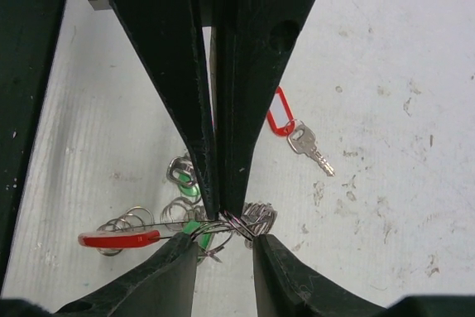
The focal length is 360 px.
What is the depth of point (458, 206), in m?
0.352
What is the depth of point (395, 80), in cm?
35.1
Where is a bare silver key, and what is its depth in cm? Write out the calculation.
Pixel: (302, 138)
Edge pixels: (293, 131), (333, 172)
Span in the image = √((333 - 293)² + (172 - 131)²) = 57 px
Real span ≈ 5.0 cm
Depth = focal length · real span / span in the image = 360 · 5.0 / 57 = 31.6 cm
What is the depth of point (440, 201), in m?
0.346
